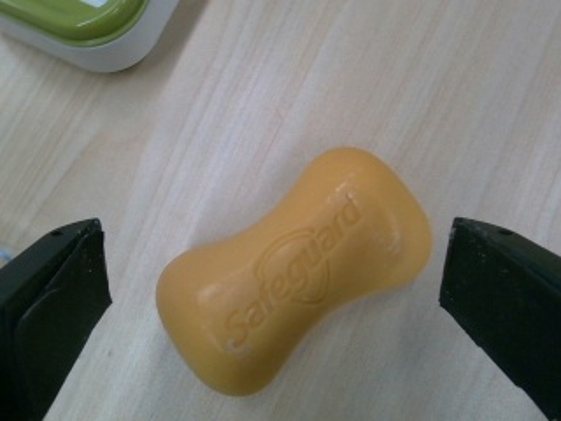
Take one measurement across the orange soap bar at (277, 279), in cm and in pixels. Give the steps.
Physical span: about 9.2 cm
Opposite edges: (178, 352), (404, 188)
Apparent span = sqrt((404 - 178)^2 + (352 - 188)^2) = 279 px
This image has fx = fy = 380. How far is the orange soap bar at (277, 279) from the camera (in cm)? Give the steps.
Depth = focal length * physical span / apparent span = 380 * 9.2 / 279 = 12.5 cm
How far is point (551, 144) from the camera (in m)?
0.148
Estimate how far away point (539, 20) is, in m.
0.155
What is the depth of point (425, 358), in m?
0.141
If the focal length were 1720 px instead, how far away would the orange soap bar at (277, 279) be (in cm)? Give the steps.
Depth = focal length * physical span / apparent span = 1720 * 9.2 / 279 = 56.7 cm
